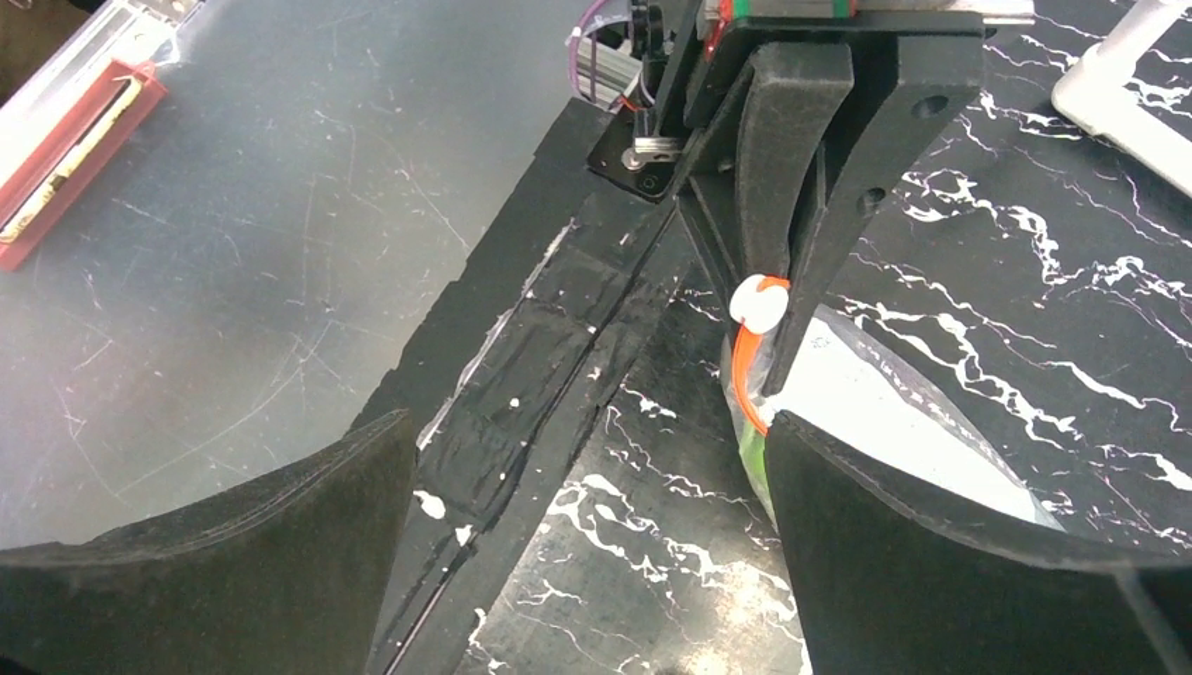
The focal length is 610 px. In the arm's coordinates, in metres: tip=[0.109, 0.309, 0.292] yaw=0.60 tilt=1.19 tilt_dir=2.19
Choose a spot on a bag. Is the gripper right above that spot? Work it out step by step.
Bag: at (900, 408)
Going straight down, the gripper lands at: (615, 499)
Gap right in the picture ≈ 0.110 m
Gap up in the picture ≈ 0.017 m
Picture right, in the arm's axes = (cos(yaw), sin(yaw)) = (cos(0.60), sin(0.60)) = (0.825, 0.565)
Picture up, in the arm's axes = (-sin(yaw), cos(yaw)) = (-0.565, 0.825)
Move = gap right × picture right + gap up × picture up = 0.110 × (0.825, 0.565) + 0.017 × (-0.565, 0.825) = (0.081, 0.076) m
Goal = tip + move = (0.109, 0.309) + (0.081, 0.076) = (0.190, 0.385) m
Length of the move = √(0.081² + 0.076²) = 0.111 m
Lined up (within 0.02 m)? 0.111 ≥ 0.02, so no
